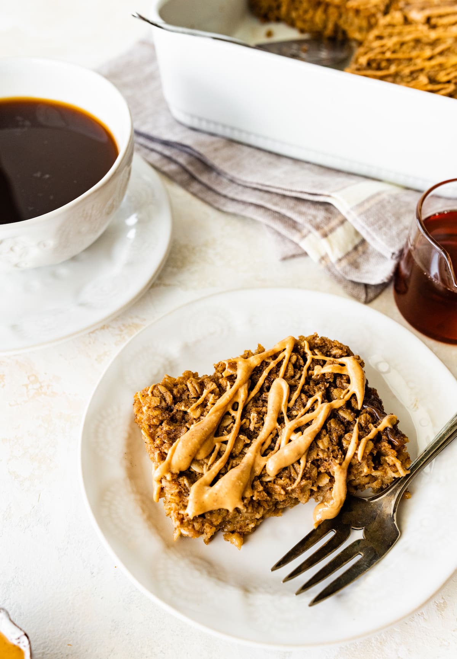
Input: Can I get the width of the peanut butter drizzle at (284, 443)?
Output: 7.4 cm
Input: Would you mind estimating how wide the slice of baked oatmeal at (266, 437) is?
Output: 6.7 cm
Input: Which one is closer to the lens, the peanut butter drizzle at (284, 443) or the metal serving utensil handle at (189, 31), in this image?
Output: The peanut butter drizzle
